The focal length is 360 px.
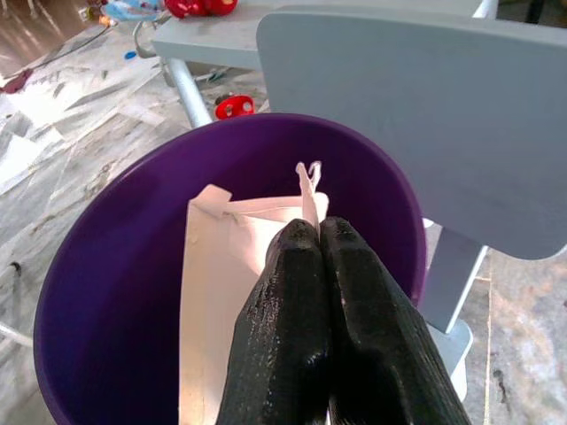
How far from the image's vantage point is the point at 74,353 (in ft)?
0.91

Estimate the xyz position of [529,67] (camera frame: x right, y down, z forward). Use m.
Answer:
(0.168, -0.096, 0.244)

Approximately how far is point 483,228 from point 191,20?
84.1 cm

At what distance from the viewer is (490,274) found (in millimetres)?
804

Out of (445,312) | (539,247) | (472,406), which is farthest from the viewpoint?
(472,406)

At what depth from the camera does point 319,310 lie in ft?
0.20

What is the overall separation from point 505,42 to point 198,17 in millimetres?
826

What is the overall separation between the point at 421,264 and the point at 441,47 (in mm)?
170

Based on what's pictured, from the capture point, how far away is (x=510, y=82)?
256 millimetres

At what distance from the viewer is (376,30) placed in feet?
0.99

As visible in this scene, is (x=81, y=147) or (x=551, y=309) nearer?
(x=551, y=309)

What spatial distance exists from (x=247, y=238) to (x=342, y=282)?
89mm

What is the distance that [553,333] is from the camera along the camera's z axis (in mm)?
706

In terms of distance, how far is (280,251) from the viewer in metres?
0.07

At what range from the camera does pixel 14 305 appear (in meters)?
1.10

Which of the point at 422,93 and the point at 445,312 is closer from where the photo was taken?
the point at 422,93

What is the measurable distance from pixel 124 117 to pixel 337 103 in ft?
4.87

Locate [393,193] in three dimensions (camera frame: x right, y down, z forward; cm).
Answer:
(8.1, -1.2, 26.2)

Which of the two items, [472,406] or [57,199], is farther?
[57,199]

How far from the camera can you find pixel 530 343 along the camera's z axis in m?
0.70

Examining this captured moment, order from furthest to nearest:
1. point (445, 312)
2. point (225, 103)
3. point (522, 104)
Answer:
1. point (225, 103)
2. point (445, 312)
3. point (522, 104)

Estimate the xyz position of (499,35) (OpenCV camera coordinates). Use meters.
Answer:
(0.149, -0.120, 0.247)

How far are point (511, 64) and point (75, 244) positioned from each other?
0.37 meters
